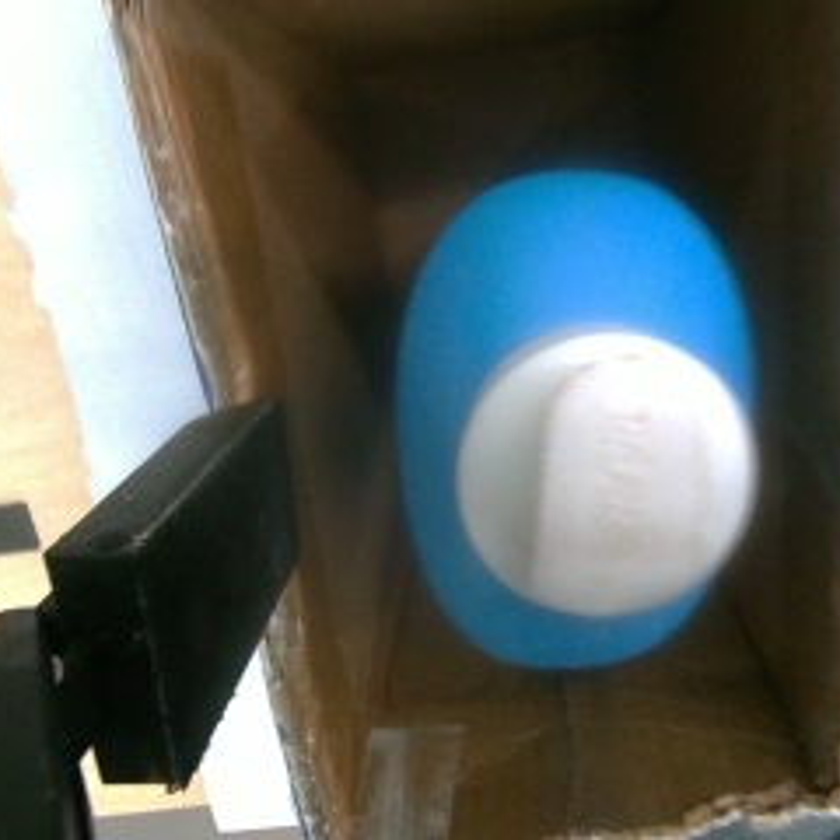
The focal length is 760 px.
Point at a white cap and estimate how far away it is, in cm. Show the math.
Pixel: (607, 474)
Edges: (607, 334), (607, 614)
Span in pixels = 614 − 334 = 280 px
True span ≈ 3.2 cm
Depth = focal length × true span / span in pixels = 760 × 3.2 / 280 = 8.7 cm
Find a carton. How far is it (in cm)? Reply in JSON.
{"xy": [771, 78], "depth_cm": 13.0}
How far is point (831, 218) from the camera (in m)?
0.114
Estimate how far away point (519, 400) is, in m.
0.081
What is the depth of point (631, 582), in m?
0.085
